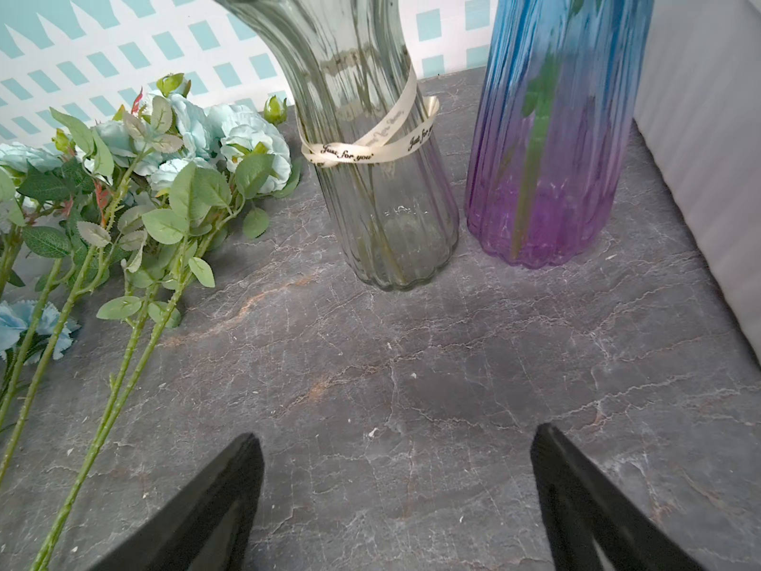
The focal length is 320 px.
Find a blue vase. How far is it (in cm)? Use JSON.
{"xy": [564, 62], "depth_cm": 15.2}
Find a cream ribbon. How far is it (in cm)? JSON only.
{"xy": [371, 149], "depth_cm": 17.1}
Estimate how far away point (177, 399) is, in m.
0.281
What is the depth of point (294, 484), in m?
0.227
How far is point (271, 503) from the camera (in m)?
0.224
